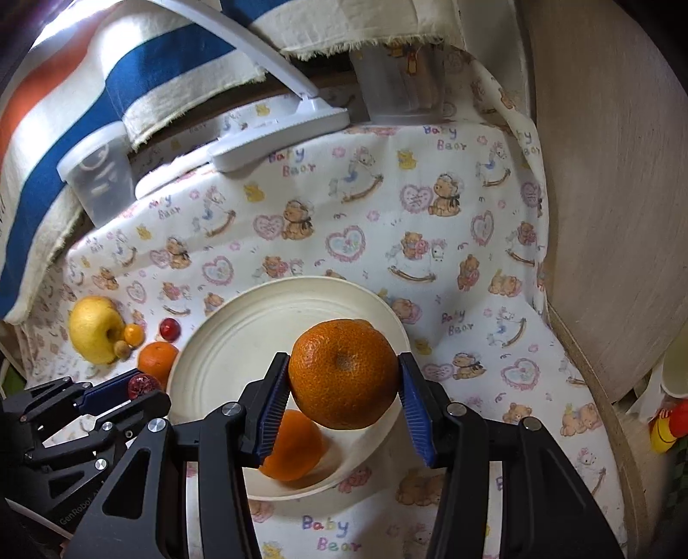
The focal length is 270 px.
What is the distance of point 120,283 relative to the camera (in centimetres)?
24.3

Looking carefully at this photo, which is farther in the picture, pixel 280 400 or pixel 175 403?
pixel 175 403

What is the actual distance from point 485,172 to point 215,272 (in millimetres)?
279

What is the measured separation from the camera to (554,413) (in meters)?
0.135

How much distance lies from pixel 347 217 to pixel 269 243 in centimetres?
7.5

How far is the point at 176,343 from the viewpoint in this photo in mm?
252

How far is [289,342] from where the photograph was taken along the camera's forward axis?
221mm

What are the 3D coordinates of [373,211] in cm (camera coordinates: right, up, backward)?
(2.6, 6.8, -22.2)

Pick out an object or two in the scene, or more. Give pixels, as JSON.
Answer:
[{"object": "curved wooden panel", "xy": [611, 194]}, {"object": "striped cloth", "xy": [129, 86]}]

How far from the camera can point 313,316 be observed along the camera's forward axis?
9.36 inches

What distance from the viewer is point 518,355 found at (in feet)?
0.618

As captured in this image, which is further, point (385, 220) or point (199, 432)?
point (385, 220)

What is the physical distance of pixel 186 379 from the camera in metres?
0.191

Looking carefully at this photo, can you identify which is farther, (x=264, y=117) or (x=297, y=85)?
(x=264, y=117)

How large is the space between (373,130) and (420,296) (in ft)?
0.490

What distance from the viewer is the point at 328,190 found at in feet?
0.688

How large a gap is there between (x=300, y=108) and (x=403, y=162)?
0.393ft

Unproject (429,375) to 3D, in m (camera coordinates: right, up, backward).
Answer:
(0.070, -0.070, -0.200)
